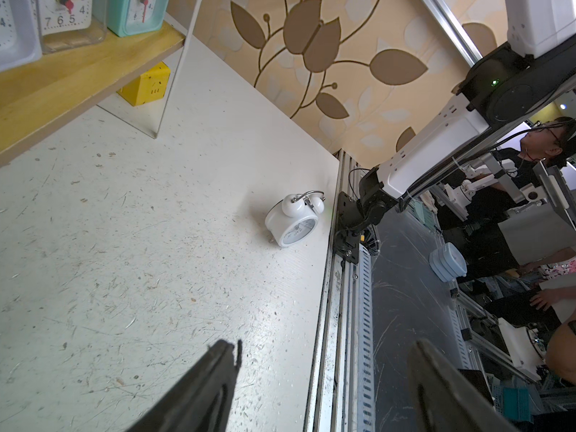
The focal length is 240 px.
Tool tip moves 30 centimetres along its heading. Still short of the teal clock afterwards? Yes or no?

No.

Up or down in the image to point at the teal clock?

Up.

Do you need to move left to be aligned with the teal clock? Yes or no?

Yes.

